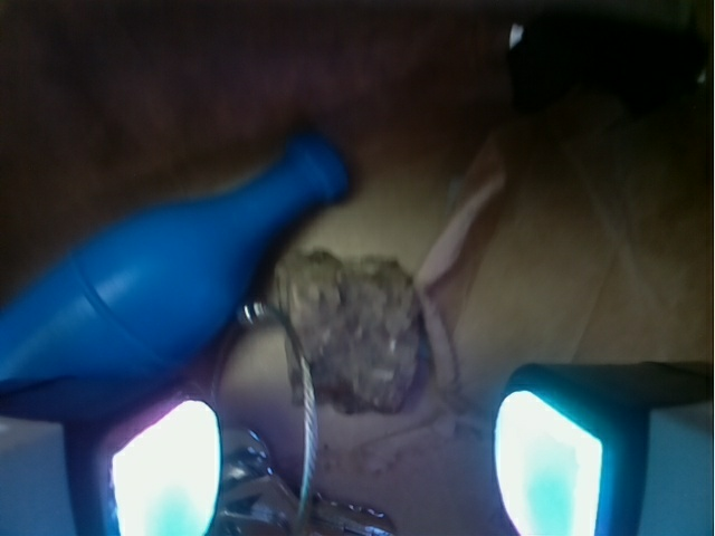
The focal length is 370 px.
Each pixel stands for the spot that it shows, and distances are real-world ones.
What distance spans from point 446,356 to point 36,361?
82 millimetres

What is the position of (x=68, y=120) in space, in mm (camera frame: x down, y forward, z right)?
(-36, 81, -63)

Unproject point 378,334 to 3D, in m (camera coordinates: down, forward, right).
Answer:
(0.011, 0.067, 0.007)

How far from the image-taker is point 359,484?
0.274ft

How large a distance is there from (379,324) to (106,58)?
80 millimetres

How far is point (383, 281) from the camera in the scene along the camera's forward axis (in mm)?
68

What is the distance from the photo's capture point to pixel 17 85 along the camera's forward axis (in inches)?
2.79

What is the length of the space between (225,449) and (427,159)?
0.086 meters

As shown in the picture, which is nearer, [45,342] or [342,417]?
[45,342]

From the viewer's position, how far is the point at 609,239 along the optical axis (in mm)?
82

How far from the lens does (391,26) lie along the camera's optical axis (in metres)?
0.084

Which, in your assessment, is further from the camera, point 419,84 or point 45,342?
point 419,84

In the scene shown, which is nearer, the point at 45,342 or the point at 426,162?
the point at 45,342

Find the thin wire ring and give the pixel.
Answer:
(311,430)

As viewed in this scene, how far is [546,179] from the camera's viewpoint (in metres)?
0.085

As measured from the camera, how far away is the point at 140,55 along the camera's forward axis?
0.249 ft

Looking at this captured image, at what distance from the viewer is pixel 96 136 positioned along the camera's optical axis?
0.085 m

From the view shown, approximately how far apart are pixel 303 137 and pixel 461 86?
0.137 feet
